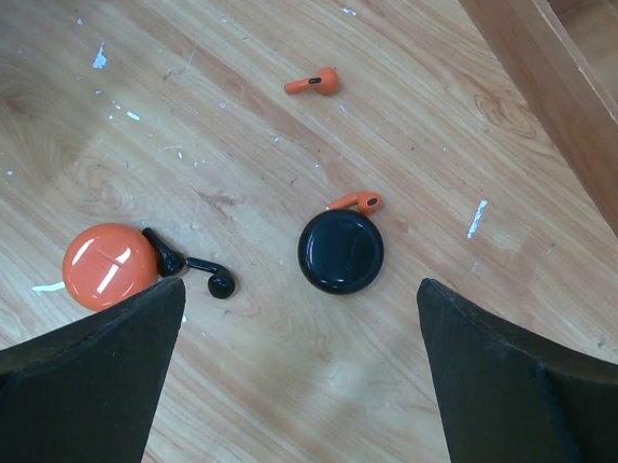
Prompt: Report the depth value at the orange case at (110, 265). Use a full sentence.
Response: The camera is separated from the orange case at (110, 265) by 22.5 cm.

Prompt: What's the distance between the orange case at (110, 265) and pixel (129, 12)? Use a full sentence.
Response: The straight-line distance between the orange case at (110, 265) and pixel (129, 12) is 16.2 cm.

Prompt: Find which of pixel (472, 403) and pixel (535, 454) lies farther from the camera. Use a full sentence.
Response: Measured from the camera, the farther of pixel (472, 403) and pixel (535, 454) is pixel (472, 403).

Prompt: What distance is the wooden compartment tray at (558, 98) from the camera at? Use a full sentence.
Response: The image puts the wooden compartment tray at (558, 98) at a depth of 24.3 cm.

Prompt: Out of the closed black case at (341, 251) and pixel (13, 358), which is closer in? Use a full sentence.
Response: For the closed black case at (341, 251) versus pixel (13, 358), closer to the camera is pixel (13, 358).

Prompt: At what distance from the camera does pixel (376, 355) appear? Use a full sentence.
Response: Along the camera's viewing axis, pixel (376, 355) is 24.5 cm out.

